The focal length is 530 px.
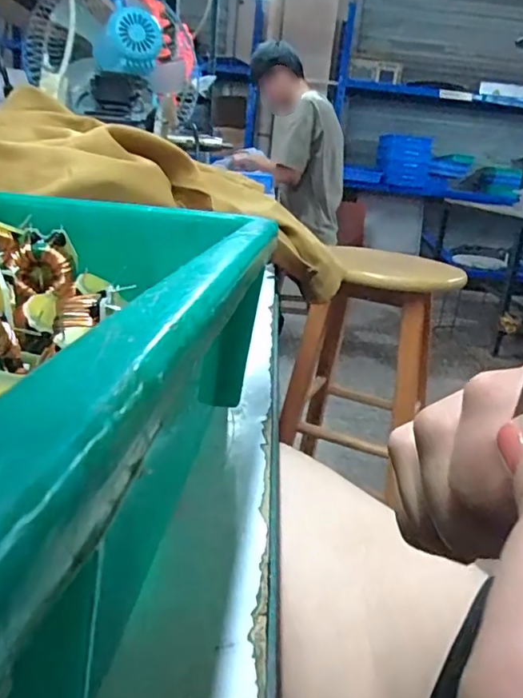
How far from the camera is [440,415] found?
0.475ft

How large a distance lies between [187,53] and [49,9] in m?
1.010

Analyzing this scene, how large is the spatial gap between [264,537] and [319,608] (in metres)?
0.146

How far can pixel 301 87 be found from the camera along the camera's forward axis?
2.311 m

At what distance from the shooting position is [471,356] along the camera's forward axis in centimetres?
277.3

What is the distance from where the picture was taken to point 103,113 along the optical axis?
758 mm

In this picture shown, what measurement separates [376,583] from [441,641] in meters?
0.040

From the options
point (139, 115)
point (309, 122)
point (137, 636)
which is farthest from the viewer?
point (309, 122)

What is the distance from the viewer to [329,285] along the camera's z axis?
64.5 cm

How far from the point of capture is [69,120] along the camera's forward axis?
0.556 meters

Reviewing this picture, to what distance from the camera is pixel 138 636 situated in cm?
11.9

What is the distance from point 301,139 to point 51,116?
1848mm

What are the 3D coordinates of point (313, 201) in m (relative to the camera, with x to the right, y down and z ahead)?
(0.229, -0.656, 2.318)

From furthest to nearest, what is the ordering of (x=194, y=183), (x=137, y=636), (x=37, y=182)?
(x=194, y=183)
(x=37, y=182)
(x=137, y=636)

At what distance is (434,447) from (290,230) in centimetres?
49.1

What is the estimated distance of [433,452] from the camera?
145 millimetres

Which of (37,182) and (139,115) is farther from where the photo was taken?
(139,115)

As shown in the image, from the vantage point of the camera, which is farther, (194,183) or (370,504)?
(194,183)

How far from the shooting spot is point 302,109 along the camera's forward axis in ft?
7.276

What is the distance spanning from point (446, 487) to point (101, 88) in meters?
0.766

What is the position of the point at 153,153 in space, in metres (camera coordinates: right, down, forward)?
(-0.104, -0.189, 0.504)

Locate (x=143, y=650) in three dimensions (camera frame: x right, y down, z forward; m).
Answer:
(-0.025, 0.063, 0.117)
